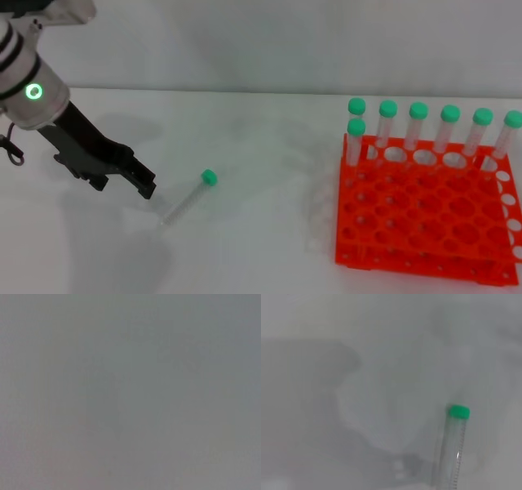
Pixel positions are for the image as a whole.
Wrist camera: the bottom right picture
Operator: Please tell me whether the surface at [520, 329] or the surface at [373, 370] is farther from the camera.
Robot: the surface at [520, 329]
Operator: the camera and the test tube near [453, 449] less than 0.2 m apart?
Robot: nope
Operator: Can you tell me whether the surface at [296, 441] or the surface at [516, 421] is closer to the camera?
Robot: the surface at [296, 441]
